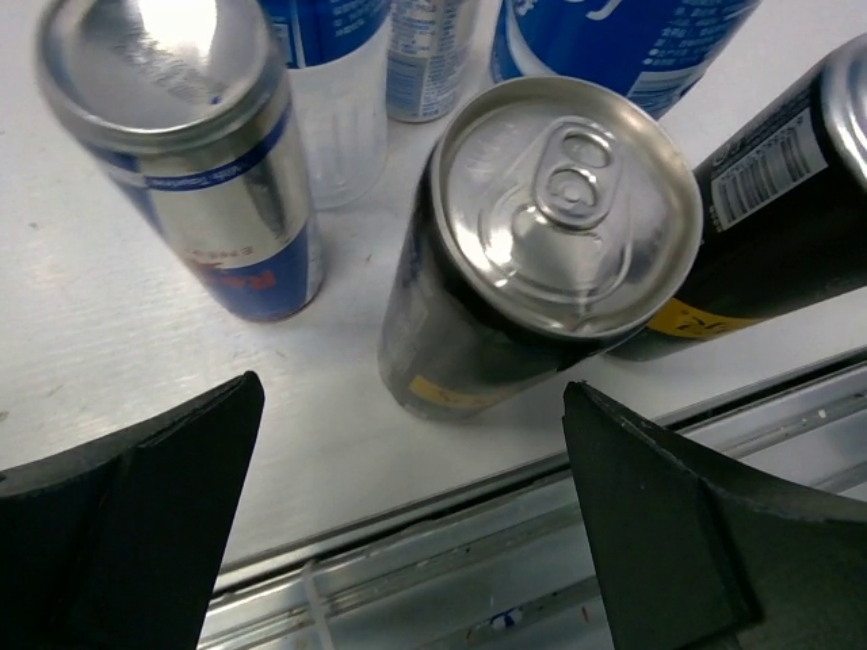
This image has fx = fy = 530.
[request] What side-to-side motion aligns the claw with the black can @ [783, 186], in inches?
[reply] 3.6 in to the right.
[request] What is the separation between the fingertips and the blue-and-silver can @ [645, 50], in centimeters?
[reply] 10.4 cm.
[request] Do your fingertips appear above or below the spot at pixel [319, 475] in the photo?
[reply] Above.
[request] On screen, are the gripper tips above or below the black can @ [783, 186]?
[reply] Below.
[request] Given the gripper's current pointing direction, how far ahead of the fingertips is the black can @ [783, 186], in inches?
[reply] 1.2 in.
